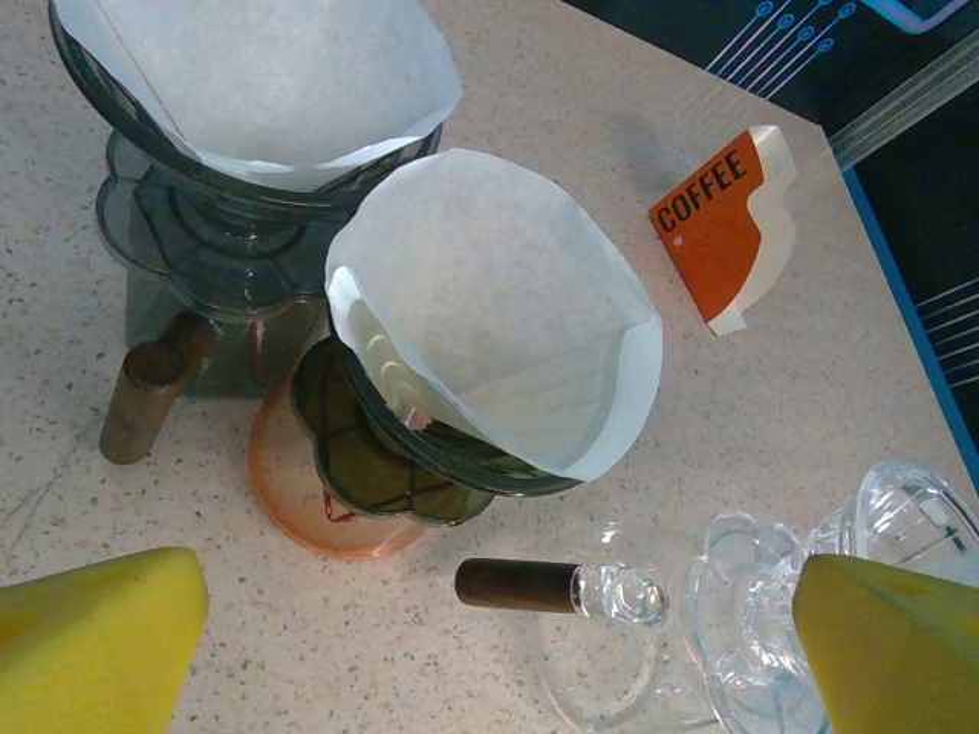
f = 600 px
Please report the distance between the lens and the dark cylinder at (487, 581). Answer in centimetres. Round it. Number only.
27

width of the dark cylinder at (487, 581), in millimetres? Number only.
20

